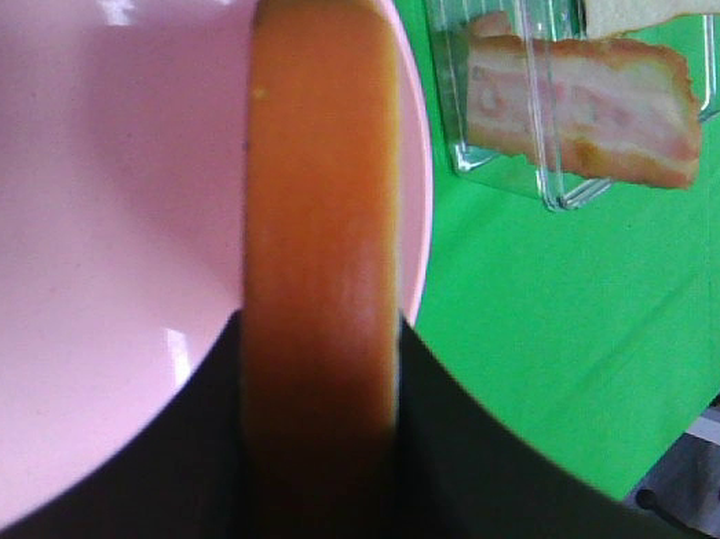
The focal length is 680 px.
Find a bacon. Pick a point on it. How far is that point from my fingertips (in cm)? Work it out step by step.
Where the fingertips would meet: pixel (310, 357), depth ≈ 12.1 cm
Bacon: pixel (624, 106), depth ≈ 19.9 cm
Ahead = object depth − fingertip depth = 19.9 − 12.1 = 7.8 cm
Right of the fingertips ≈ 9.1 cm
Down from the fingertips ≈ -5.3 cm
Total distance = √(ahead² + right² + down²) = √(7.8² + 9.1² + (-5.3)²) = 13.1 cm
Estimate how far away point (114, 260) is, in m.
0.180
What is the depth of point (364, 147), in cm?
7.5
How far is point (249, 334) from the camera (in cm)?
7.4
